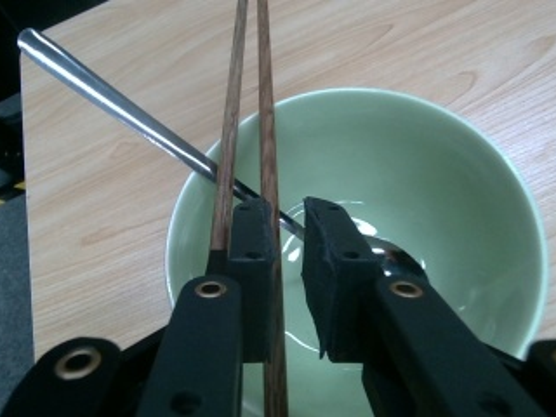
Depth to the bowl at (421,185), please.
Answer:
16.4 centimetres
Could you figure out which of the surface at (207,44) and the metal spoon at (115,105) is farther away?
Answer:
the surface at (207,44)
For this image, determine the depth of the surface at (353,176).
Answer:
17.9 centimetres
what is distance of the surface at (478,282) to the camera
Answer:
14.2 centimetres
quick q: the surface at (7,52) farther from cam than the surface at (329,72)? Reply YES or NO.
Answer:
YES
